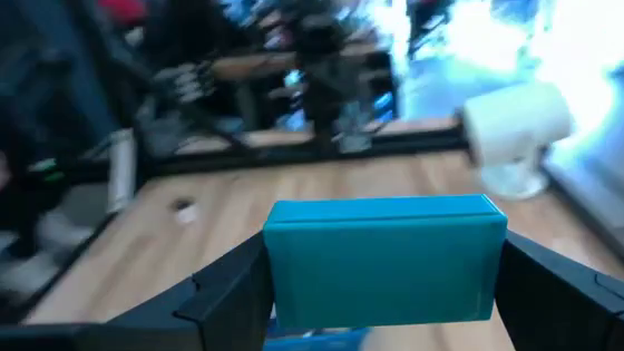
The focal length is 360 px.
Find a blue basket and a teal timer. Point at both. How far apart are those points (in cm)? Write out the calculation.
Blue basket: pixel (320, 349), depth ~ 32.6 cm
Teal timer: pixel (384, 261), depth ~ 9.7 cm
Gap across the image ~ 13.3 cm
Depth gap = 32.6 - 9.7 = 22.9 cm
Total distance = sqrt(gap across the image**2 + depth gap**2) = sqrt(13.3**2 + 22.9**2) = 26.5 cm
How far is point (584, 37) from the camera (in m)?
3.58
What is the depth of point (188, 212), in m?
0.58
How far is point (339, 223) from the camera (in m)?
0.09
